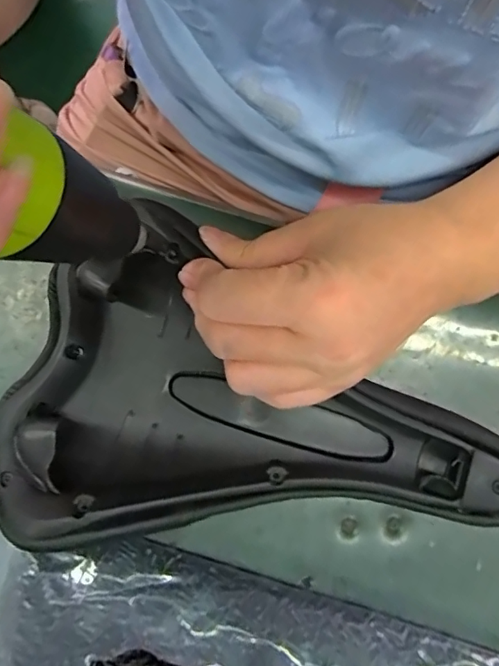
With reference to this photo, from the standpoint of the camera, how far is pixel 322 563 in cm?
28.6

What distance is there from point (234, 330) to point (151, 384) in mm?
85

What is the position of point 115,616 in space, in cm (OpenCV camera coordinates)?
(-6.6, 13.9, 27.3)

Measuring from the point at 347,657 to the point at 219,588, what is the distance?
0.070m

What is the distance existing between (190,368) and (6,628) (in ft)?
0.518

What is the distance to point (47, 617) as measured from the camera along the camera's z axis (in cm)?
27.6

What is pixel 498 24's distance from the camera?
5.82 inches

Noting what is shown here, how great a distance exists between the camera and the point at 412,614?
279 millimetres

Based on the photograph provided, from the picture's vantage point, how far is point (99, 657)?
27.3cm

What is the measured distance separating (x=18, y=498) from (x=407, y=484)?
18.2 cm

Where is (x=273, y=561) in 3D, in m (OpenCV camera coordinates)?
(0.014, 0.122, 0.289)

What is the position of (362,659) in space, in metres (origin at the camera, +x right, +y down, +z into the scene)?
(0.056, 0.158, 0.266)

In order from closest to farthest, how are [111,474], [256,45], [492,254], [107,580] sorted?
1. [256,45]
2. [492,254]
3. [111,474]
4. [107,580]

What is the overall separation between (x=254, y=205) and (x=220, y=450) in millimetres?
167

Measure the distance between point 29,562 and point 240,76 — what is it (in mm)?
260

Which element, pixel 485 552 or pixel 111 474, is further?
pixel 485 552

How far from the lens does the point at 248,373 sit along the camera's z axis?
21.0 cm

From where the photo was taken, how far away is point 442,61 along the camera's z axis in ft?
0.562

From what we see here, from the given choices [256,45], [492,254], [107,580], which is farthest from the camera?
[107,580]

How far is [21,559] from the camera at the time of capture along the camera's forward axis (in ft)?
0.917

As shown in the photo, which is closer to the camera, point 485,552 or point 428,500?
point 428,500

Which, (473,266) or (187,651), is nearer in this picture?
(473,266)

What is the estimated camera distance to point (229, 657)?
10.59 inches
